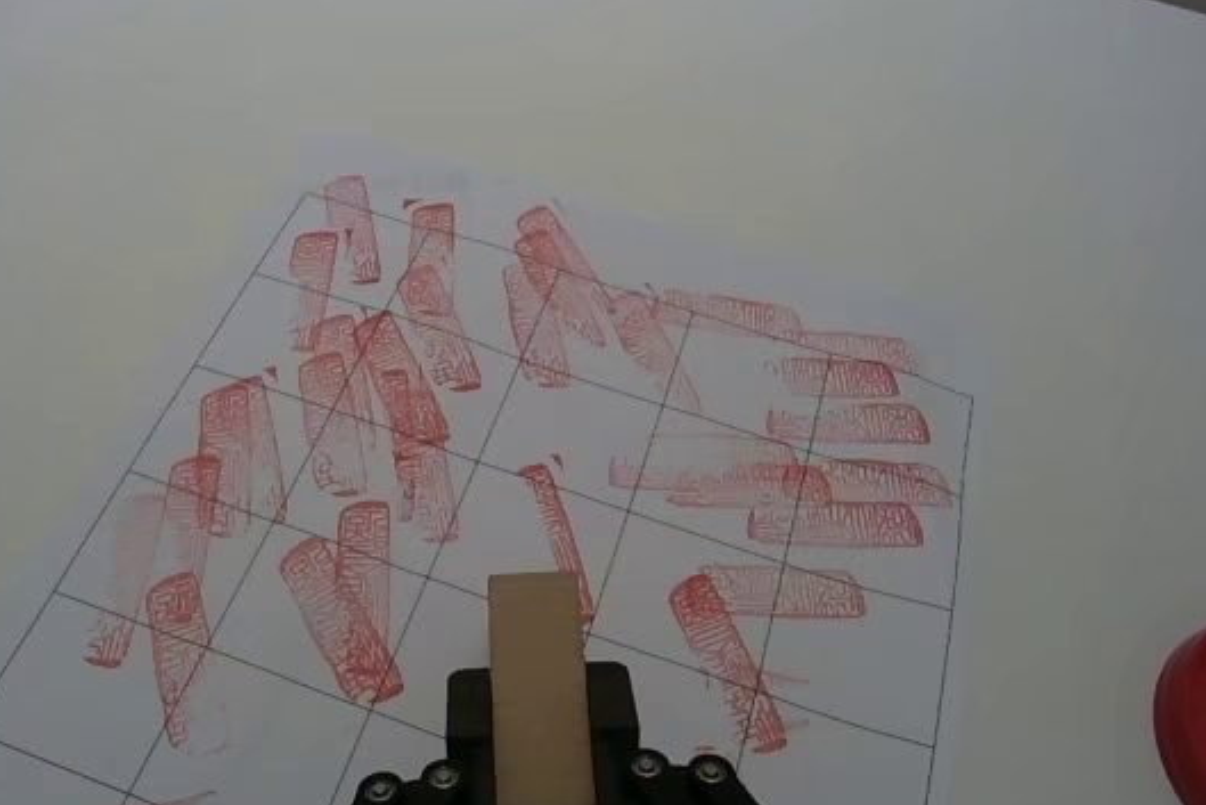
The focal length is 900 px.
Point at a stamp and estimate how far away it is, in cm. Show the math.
Position in the image: (338, 623)
Opposite edges: (294, 548), (383, 699)
Span in the image = sqrt((383 - 294)^2 + (699 - 548)^2) = 175 px
Physical span ≈ 4.2 cm
Depth = focal length * physical span / span in the image = 900 * 4.2 / 175 = 21.6 cm
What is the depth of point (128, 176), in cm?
26.3
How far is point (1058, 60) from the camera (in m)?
0.302
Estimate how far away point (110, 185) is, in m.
0.261
